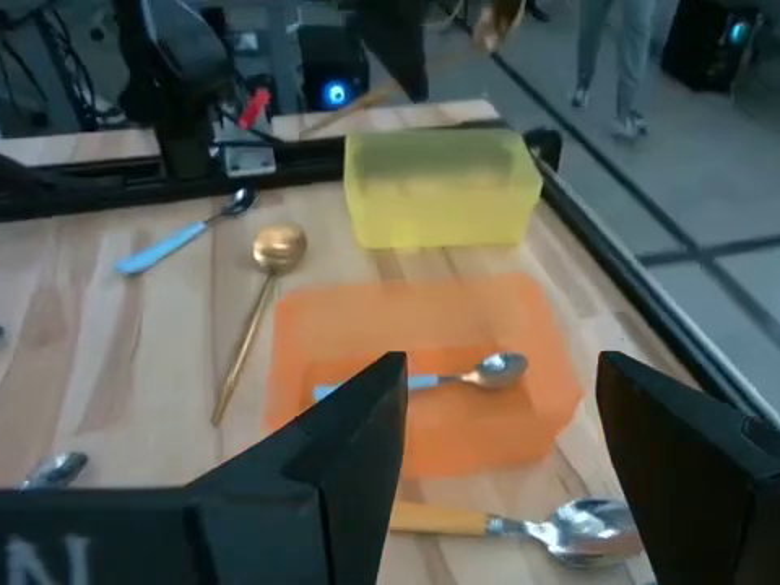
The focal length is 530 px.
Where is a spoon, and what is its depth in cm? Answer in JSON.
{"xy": [148, 257], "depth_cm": 47.6}
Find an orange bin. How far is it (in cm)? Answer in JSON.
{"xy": [452, 322], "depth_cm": 42.5}
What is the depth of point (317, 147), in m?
0.628
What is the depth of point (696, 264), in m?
1.972
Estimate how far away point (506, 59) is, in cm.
350.3
